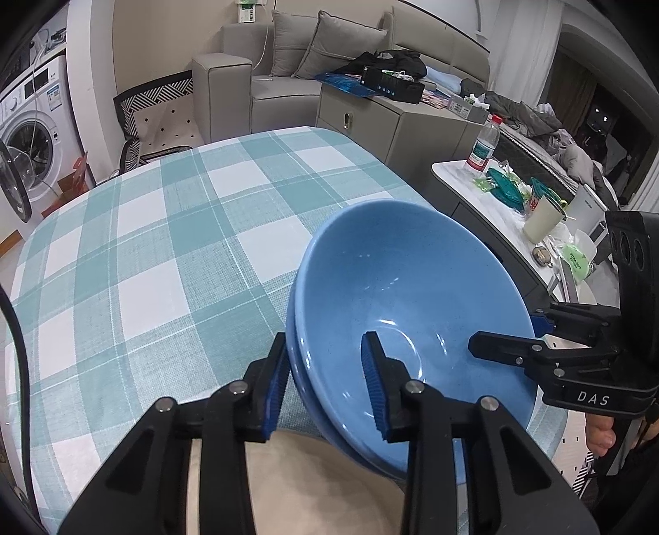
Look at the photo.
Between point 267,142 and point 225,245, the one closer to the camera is point 225,245.
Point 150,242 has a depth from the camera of 23.9 centimeters.
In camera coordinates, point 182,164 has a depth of 33.3 centimeters.
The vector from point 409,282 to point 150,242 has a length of 27.7 centimeters.
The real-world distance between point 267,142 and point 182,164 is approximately 15.6 centimeters.
